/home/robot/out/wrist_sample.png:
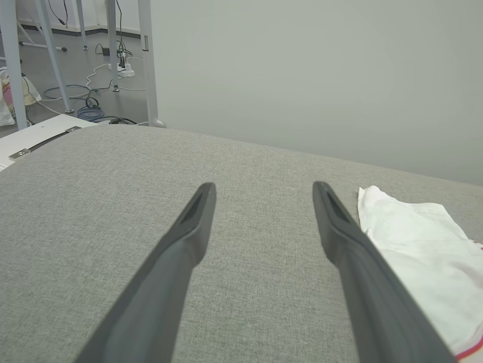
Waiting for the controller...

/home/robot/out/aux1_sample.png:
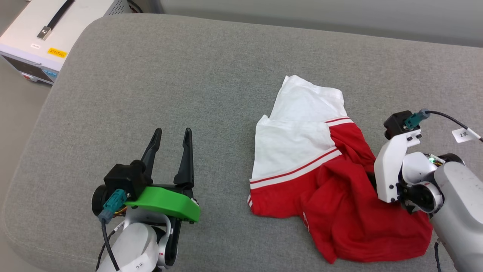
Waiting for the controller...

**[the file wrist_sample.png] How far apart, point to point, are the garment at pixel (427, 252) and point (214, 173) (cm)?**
24.9 cm

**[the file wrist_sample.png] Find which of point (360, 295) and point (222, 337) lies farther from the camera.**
Point (222, 337)

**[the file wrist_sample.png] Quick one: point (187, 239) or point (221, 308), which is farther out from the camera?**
Point (221, 308)

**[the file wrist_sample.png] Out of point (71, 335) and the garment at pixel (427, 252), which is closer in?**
Point (71, 335)

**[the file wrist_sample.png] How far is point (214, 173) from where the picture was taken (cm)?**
33.0 cm

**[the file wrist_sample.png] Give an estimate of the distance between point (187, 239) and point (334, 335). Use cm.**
17.2 cm

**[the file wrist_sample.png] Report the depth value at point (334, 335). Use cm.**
18.6 cm

